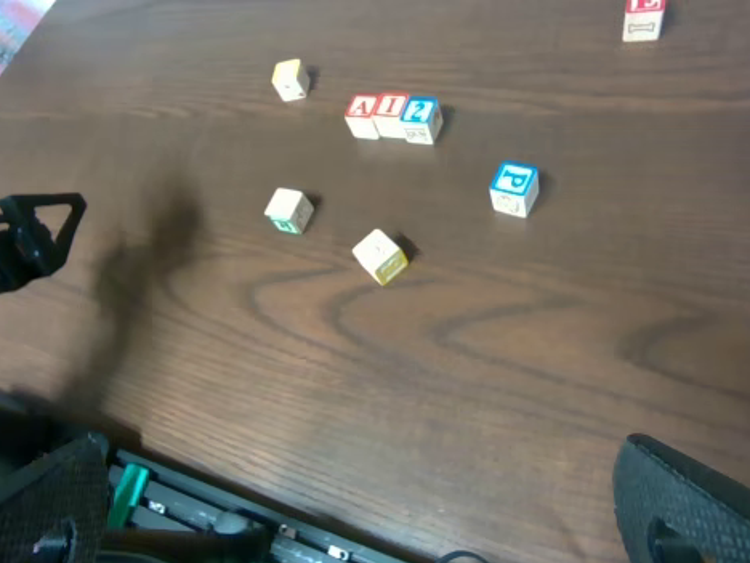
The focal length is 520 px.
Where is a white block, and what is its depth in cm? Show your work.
Position in the image: (290, 81)
Edges: (282, 63), (299, 98)
Size in pixels = sqrt((299 - 282)^2 + (98 - 63)^2) = 39 px
True size: about 4.1 cm
Distance from the camera = focal length * true size / size in pixels = 520 * 4.1 / 39 = 54.7 cm
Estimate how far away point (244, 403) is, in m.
0.45
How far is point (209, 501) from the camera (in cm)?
40.3
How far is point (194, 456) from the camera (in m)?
0.44
